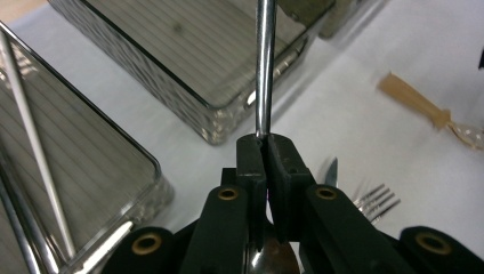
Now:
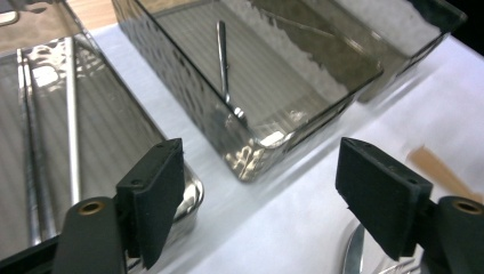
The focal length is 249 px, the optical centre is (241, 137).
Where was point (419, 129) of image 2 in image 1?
[387, 55]
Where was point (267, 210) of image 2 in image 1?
hidden
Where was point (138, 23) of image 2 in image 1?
[65, 0]
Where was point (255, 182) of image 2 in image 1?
[225, 142]
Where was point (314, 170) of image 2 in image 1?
[283, 119]
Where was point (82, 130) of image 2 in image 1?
[42, 128]
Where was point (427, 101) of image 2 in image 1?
[395, 22]
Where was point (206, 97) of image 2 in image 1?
[152, 69]
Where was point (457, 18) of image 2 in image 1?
out of view
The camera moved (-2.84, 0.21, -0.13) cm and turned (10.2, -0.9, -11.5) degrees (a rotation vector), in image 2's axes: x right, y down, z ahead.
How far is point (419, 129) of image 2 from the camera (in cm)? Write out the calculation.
In image 1: (387, 55)
Lens distortion: small
With the camera's turn undone = (387, 55) rotated by (-10.2, 0.9, 11.5) degrees = (396, 131)
Disparity in x = 396 - 419 = -23 px
Pixels from centre = 396 - 241 = 155 px
Depth = (focal length * move right - pixels from centre * move ahead) / disparity = (249 * (-2.84) - 155 * (-0.13)) / (-23) = (-707.16 - (-20.15)) / (-23) = -687.01 / (-23) = 29.9 cm
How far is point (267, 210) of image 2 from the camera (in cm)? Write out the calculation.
In image 1: hidden, so can't triangulate
Estimated depth ≈ 22.1 cm
